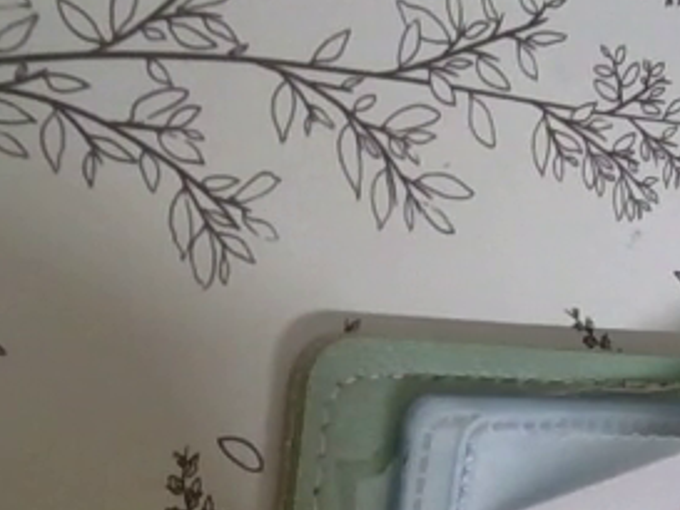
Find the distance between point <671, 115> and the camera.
It's about 0.112 m away.
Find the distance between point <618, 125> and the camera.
It's about 0.108 m away.
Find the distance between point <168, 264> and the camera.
It's about 0.085 m away.
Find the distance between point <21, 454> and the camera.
It's about 0.079 m away.
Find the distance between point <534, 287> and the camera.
It's about 0.104 m away.
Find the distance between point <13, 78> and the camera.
It's about 0.078 m away.
